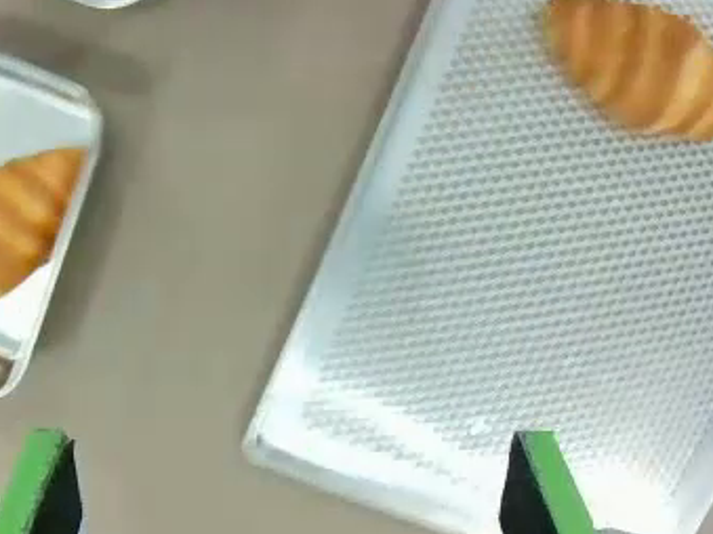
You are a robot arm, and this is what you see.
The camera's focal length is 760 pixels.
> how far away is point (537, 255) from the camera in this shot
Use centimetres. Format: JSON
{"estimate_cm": 45.0}
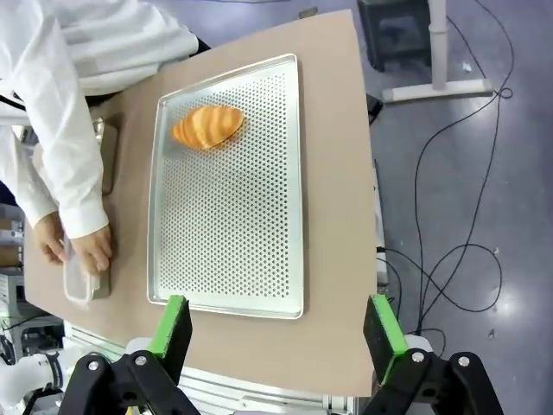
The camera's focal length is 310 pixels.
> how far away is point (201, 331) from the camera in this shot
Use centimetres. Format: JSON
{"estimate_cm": 49.4}
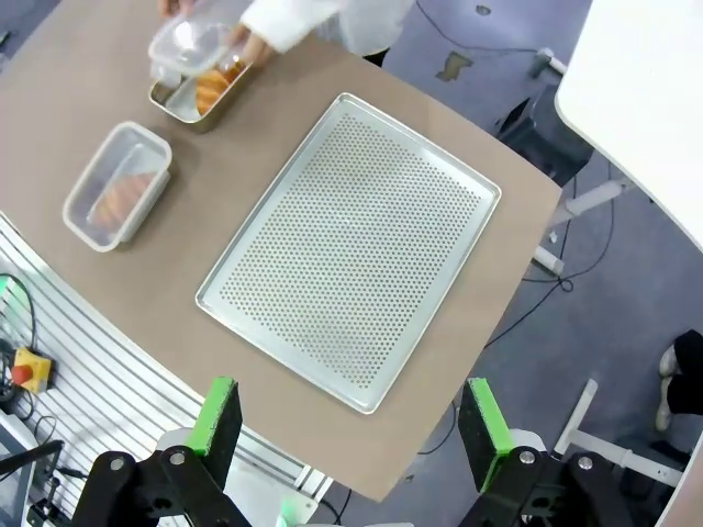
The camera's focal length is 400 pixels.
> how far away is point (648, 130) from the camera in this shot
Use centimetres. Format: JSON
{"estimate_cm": 66.7}
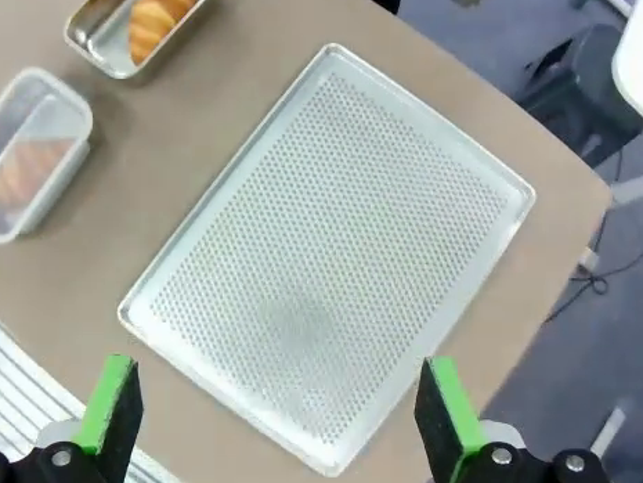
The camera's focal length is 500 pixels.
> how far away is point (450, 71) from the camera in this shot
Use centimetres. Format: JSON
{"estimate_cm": 57.9}
